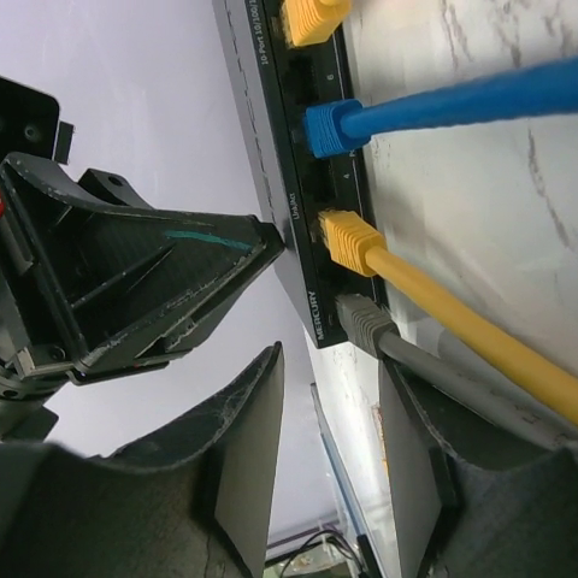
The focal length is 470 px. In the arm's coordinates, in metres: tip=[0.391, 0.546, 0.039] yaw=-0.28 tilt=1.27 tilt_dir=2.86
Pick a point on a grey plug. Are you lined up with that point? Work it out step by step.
Grey plug: at (365, 320)
Where the gripper would land if lowered straight down: (405, 335)
Offset right in the image ≈ 0.003 m
Offset up in the image ≈ 0.018 m
Image right, in the arm's axes = (cos(yaw), sin(yaw)) = (cos(-0.28), sin(-0.28)) = (0.961, -0.276)
Image up, in the arm's axes = (-sin(yaw), cos(yaw)) = (0.276, 0.961)
Move = offset right × image right + offset up × image up = 0.003 × (0.961, -0.276) + 0.018 × (0.276, 0.961) = (0.008, 0.016) m
Target = tip + move = (0.391, 0.546) + (0.008, 0.016) = (0.399, 0.562) m
Distance to move = √(0.008² + 0.016²) = 0.018 m
Lined up (within 0.02 m)? 0.018 < 0.02, so yes
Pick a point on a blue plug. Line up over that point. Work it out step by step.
Blue plug: at (329, 127)
Where the gripper would land if lowered straight down: (405, 335)
Offset right in the image ≈ -0.025 m
Offset up in the image ≈ 0.064 m
Image right, in the arm's axes = (cos(yaw), sin(yaw)) = (cos(-0.28), sin(-0.28)) = (0.961, -0.276)
Image up, in the arm's axes = (-sin(yaw), cos(yaw)) = (0.276, 0.961)
Move = offset right × image right + offset up × image up = -0.025 × (0.961, -0.276) + 0.064 × (0.276, 0.961) = (-0.006, 0.068) m
Target = tip + move = (0.391, 0.546) + (-0.006, 0.068) = (0.385, 0.614) m
Distance to move = √((-0.006)² + 0.068²) = 0.068 m
Lined up already (within 0.02 m)? 0.068 ≥ 0.02, so no
